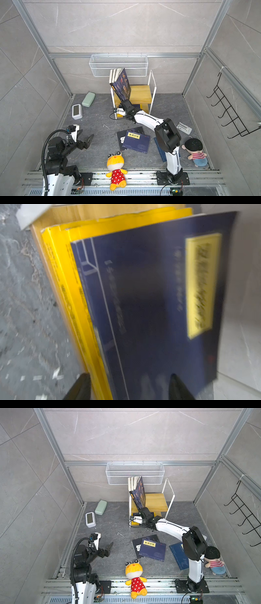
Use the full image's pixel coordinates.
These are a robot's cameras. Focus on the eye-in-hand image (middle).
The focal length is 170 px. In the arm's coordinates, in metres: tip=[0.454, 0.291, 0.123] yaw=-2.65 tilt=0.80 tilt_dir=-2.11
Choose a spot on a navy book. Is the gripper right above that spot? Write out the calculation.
Navy book: at (147, 296)
Where the gripper would land: (82, 347)
Gap right in the image ≈ 0.032 m
Gap up in the image ≈ 0.040 m
Image right, in the arm's axes = (cos(yaw), sin(yaw)) = (cos(-2.65), sin(-2.65)) = (-0.882, -0.472)
Image up, in the arm's axes = (-sin(yaw), cos(yaw)) = (0.472, -0.882)
Move = gap right · image right + gap up · image up = 0.032 · (-0.882, -0.472) + 0.040 · (0.472, -0.882) = (-0.009, -0.050) m
Goal = tip + move = (0.454, 0.291) + (-0.009, -0.050) = (0.445, 0.241) m
Distance to move = √((-0.009)² + (-0.050)²) = 0.051 m
Lined up (within 0.02 m)? 0.051 ≥ 0.02, so no
